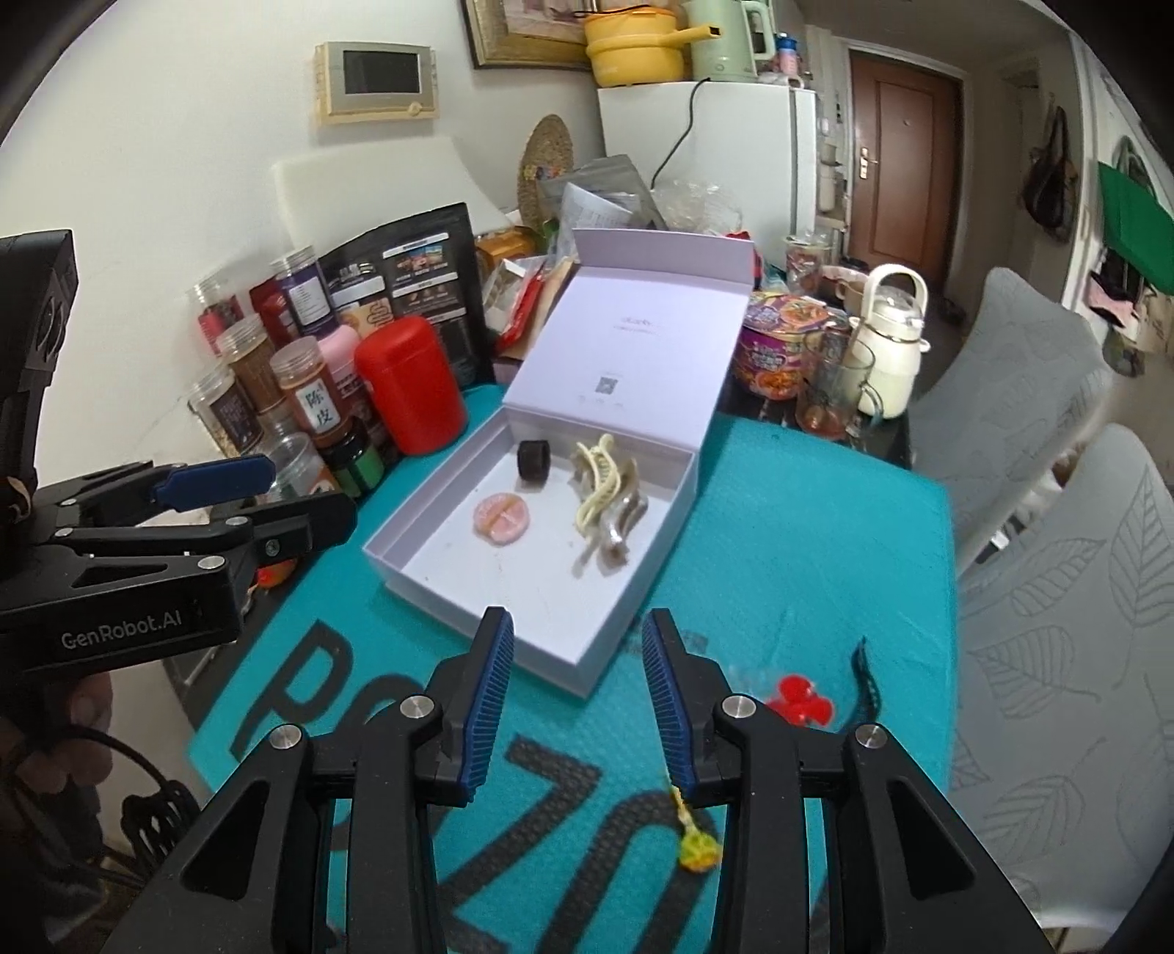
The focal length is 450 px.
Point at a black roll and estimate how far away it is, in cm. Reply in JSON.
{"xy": [535, 461], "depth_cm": 44.5}
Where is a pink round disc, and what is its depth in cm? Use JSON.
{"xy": [503, 517], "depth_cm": 42.9}
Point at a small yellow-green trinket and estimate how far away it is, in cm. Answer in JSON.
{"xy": [695, 843], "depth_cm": 21.4}
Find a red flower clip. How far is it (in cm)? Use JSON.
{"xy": [801, 700], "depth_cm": 25.7}
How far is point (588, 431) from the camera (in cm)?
44.4
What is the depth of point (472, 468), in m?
0.47
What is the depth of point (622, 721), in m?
0.30
